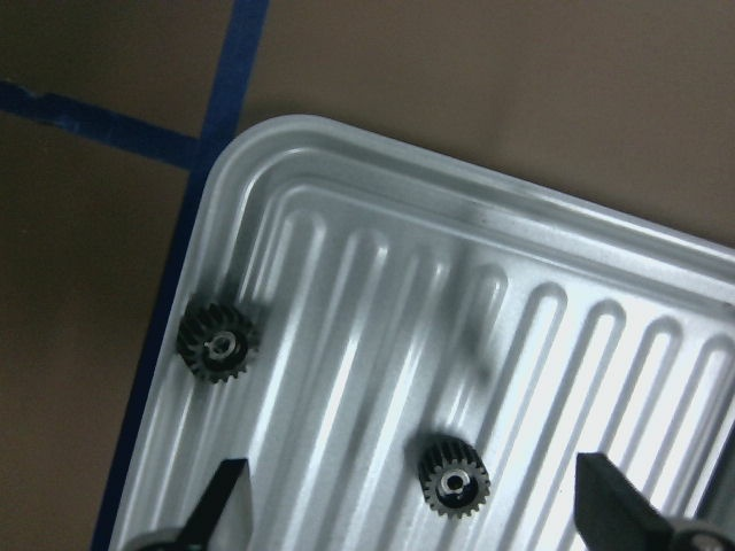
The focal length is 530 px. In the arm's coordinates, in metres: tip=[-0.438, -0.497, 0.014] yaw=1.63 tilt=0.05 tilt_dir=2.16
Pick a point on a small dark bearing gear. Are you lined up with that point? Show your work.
Small dark bearing gear: pixel (218, 339)
Going straight down, the gripper lands at: (403, 444)
Offset right in the picture ≈ -0.055 m
Offset up in the picture ≈ 0.040 m
Picture right, in the arm's axes = (cos(yaw), sin(yaw)) = (cos(1.63), sin(1.63)) = (-0.059, 0.998)
Picture up, in the arm's axes = (-sin(yaw), cos(yaw)) = (-0.998, -0.059)
Move = offset right × picture right + offset up × picture up = -0.055 × (-0.059, 0.998) + 0.040 × (-0.998, -0.059) = (-0.037, -0.057) m
Goal = tip + move = (-0.438, -0.497) + (-0.037, -0.057) = (-0.475, -0.554) m
Distance to move = √((-0.037)² + (-0.057)²) = 0.068 m
Lined up (within 0.02 m)? 0.068 ≥ 0.02, so no
